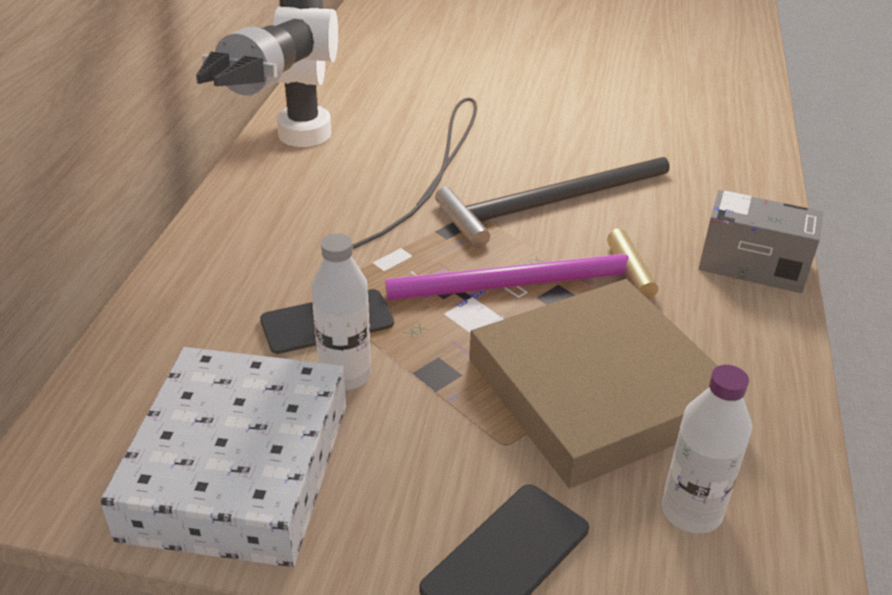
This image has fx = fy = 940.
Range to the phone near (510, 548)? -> 0.83 m
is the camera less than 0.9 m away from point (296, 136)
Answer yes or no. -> No
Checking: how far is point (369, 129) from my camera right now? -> 1.42 m
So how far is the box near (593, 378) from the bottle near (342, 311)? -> 0.26 m
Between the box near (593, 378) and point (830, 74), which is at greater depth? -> Point (830, 74)
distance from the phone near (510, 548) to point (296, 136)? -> 0.75 m
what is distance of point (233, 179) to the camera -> 1.30 m
